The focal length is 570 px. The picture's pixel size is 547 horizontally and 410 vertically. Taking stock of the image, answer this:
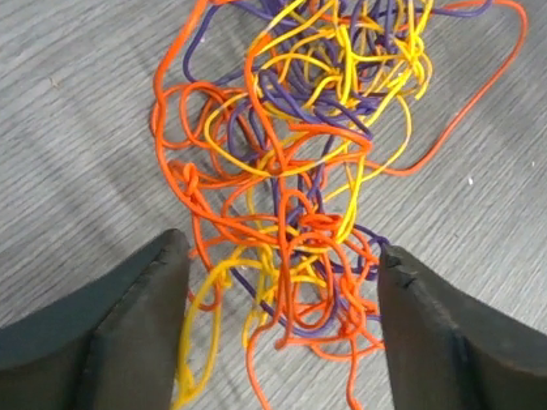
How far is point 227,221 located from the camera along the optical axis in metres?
0.20

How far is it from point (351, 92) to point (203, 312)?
0.10 metres

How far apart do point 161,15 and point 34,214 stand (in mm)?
82

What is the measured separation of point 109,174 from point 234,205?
0.05 m

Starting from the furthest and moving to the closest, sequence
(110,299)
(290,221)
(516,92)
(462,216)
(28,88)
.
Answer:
(516,92)
(462,216)
(290,221)
(28,88)
(110,299)

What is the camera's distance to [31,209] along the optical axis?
18.0 centimetres

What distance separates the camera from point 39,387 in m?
0.06

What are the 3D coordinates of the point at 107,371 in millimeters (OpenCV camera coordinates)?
(-24, 24, 85)

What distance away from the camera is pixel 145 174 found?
19.8cm

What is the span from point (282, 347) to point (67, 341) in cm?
14.5

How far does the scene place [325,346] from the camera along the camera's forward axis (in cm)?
22.9

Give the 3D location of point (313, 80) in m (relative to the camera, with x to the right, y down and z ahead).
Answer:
(0.016, -0.049, 0.221)

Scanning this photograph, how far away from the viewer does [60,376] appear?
0.223 ft

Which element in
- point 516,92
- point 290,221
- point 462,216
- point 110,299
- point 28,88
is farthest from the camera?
point 516,92

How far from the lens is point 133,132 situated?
19.6cm

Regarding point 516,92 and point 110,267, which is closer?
point 110,267

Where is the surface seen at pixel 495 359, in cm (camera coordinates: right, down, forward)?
(2.7, 1.9, 6.8)

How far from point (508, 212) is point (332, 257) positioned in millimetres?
118

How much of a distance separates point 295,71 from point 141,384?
145mm

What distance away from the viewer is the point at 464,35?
275mm

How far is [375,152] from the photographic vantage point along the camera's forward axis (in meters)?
0.25

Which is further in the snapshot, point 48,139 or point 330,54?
point 330,54

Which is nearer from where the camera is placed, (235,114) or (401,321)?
(401,321)
